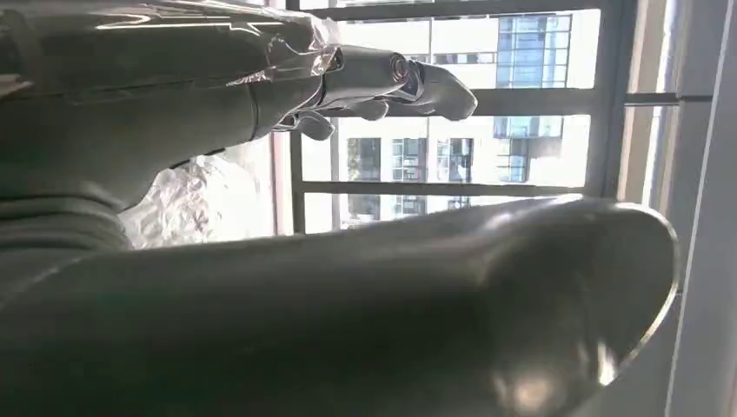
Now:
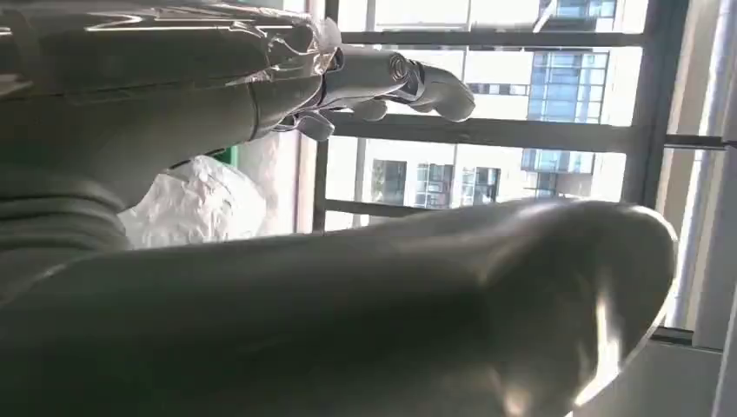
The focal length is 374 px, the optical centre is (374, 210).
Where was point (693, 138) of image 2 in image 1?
[651, 96]
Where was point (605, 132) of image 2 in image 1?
[570, 95]
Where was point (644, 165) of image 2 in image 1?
[607, 125]
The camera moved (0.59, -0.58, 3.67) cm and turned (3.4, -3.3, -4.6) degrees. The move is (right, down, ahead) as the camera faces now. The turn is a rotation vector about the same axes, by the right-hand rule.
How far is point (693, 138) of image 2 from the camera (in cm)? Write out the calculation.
In image 1: (651, 96)
Lens distortion: small
Without the rotation = (651, 96) rotated by (-3.4, 3.3, 4.6) degrees = (689, 139)
Shift in x = 689 - 693 = -4 px, too small to triangulate
Depth: about 218.1 cm
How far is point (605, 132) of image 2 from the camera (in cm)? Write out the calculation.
In image 1: (570, 95)
Lens distortion: small
Without the rotation = (570, 95) rotated by (-3.4, 3.3, 4.6) degrees = (603, 133)
Shift in x = 603 - 605 = -2 px, too small to triangulate
Depth: about 226.7 cm
